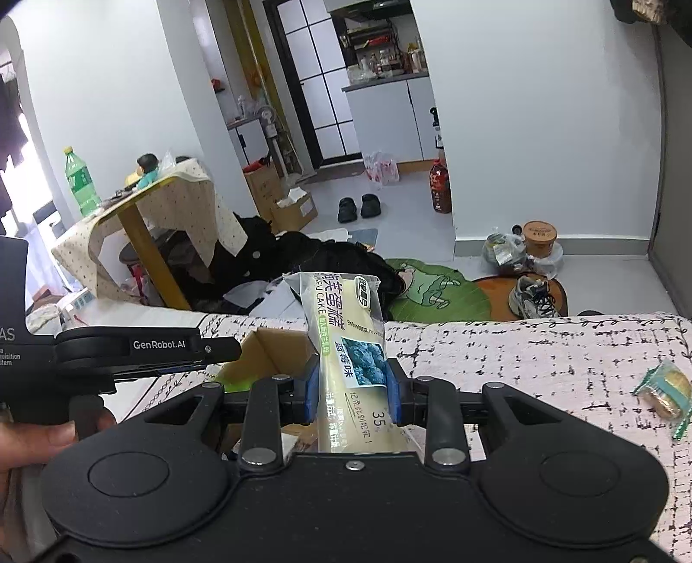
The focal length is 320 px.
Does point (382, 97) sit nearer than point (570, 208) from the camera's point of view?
No

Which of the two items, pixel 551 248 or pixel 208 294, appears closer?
pixel 551 248

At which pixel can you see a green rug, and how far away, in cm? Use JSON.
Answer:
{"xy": [433, 295], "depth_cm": 116.6}

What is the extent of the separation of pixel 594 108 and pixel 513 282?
742 mm

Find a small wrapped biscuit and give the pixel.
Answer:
(664,390)

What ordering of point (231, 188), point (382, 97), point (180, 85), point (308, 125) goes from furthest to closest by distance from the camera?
1. point (308, 125)
2. point (382, 97)
3. point (231, 188)
4. point (180, 85)

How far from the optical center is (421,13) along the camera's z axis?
2.649 ft

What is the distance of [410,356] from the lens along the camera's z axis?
14.59 inches

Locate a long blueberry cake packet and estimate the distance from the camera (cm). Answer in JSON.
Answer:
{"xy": [346, 347], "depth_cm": 13.2}

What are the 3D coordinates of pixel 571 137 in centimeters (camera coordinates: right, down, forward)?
(78.8, -53.4, 88.5)

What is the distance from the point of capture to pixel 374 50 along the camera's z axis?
2.18 metres

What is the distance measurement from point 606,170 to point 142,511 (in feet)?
4.55

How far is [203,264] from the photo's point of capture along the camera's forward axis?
4.996 ft

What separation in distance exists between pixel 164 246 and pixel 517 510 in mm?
1517

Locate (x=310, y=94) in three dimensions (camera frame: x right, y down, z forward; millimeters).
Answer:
(-428, -1833, 2712)

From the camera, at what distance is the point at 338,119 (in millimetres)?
2799

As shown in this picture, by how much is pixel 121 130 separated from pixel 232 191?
79.5 cm

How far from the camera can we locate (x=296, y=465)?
0.179 ft

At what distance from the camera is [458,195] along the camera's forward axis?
1220 mm

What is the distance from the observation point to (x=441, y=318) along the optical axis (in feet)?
3.48
